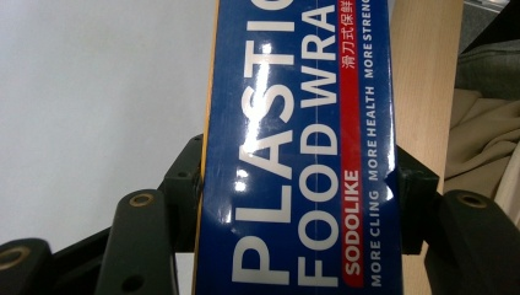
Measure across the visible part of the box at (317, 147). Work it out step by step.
Physical size ≈ 5.5 cm
Endpoints: (205, 147), (394, 147)
Apparent size = 394 − 205 = 189 px
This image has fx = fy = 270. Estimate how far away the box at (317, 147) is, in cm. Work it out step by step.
Depth = focal length × physical size / apparent size = 270 × 5.5 / 189 = 7.9 cm
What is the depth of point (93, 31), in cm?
20.0
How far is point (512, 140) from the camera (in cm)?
23.1
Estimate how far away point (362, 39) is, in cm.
8.3
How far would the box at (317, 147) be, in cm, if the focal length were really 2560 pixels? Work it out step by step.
Depth = focal length × physical size / apparent size = 2560 × 5.5 / 189 = 74.5 cm
